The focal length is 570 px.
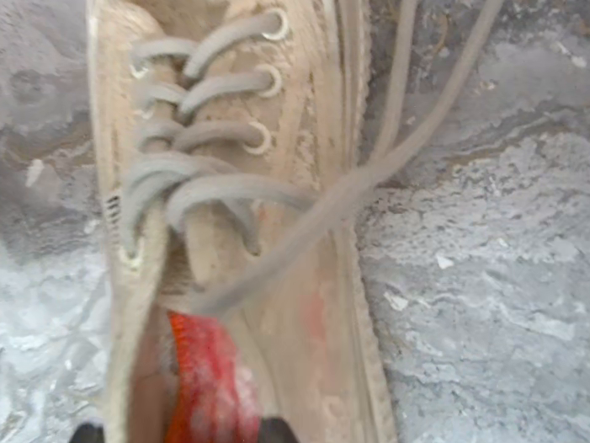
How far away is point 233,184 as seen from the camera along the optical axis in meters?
0.132

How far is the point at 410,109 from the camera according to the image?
0.658 feet

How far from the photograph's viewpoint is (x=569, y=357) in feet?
0.636

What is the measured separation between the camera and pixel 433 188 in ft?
0.657

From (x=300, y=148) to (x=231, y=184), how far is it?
0.034m

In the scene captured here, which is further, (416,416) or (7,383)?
(7,383)

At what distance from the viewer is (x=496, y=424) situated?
0.654ft

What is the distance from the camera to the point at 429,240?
7.93 inches

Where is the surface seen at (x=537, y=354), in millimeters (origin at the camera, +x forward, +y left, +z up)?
(196, -70, -35)

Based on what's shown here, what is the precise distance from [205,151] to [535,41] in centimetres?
11.3

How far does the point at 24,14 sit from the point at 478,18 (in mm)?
195

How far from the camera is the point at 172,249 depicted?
137mm

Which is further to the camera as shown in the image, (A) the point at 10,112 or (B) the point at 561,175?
(A) the point at 10,112

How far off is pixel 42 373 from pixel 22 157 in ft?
0.296

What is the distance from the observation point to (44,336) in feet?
0.791

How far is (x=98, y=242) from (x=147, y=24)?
0.100 m

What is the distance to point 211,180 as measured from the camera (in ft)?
0.430

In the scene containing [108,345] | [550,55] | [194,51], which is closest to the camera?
[194,51]

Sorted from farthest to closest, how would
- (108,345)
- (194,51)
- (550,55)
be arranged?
(108,345), (550,55), (194,51)

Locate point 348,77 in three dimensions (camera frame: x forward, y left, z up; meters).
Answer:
(0.169, -0.015, 0.040)

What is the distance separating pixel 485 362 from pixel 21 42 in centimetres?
22.4

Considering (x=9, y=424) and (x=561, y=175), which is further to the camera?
(x=9, y=424)

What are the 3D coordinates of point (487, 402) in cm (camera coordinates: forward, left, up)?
(20.0, -5.6, -5.0)
